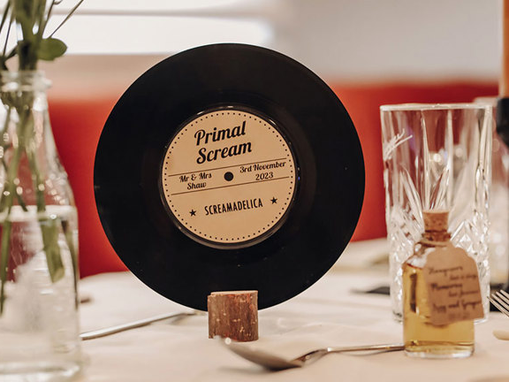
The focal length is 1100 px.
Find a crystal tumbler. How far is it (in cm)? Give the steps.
Location: (436, 181)
Edge pixels: (399, 319), (438, 105)
Apparent size = sqrt((438 - 399)**2 + (319 - 105)**2) = 218 px
True size ~ 14.8 cm
Depth = focal length * true size / apparent size = 1100 * 14.8 / 218 = 74.7 cm
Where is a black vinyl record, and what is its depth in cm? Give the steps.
Location: (229, 174)
Edge pixels: (94, 179), (364, 174)
Apparent size = sqrt((364 - 94)**2 + (179 - 174)**2) = 270 px
True size ~ 18.4 cm
Depth = focal length * true size / apparent size = 1100 * 18.4 / 270 = 75.0 cm
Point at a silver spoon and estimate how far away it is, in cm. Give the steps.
Location: (297, 361)
Edge pixels: (228, 348), (403, 348)
Apparent size = 403 - 228 = 175 px
True size ~ 10.3 cm
Depth = focal length * true size / apparent size = 1100 * 10.3 / 175 = 64.7 cm
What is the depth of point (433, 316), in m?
0.651
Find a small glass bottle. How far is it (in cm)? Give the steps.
Location: (420, 304)
Edge pixels: (423, 212), (436, 357)
Apparent size = sqrt((436 - 423)**2 + (357 - 212)**2) = 146 px
True size ~ 8.8 cm
Depth = focal length * true size / apparent size = 1100 * 8.8 / 146 = 66.3 cm
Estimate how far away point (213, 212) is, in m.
0.748
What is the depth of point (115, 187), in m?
0.741
